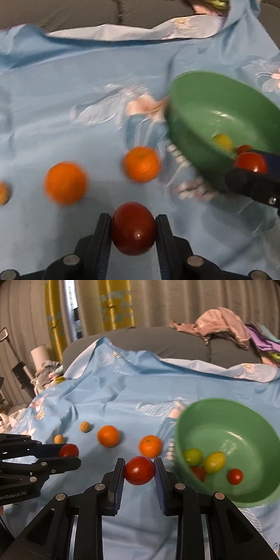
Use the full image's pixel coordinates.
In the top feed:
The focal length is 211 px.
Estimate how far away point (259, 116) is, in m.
0.316
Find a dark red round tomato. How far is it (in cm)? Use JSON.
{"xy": [134, 228], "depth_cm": 10.4}
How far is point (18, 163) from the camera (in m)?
0.237
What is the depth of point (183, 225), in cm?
21.6
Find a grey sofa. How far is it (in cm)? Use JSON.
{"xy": [73, 1], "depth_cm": 39.5}
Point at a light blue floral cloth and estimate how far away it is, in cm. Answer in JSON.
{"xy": [32, 108], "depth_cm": 29.2}
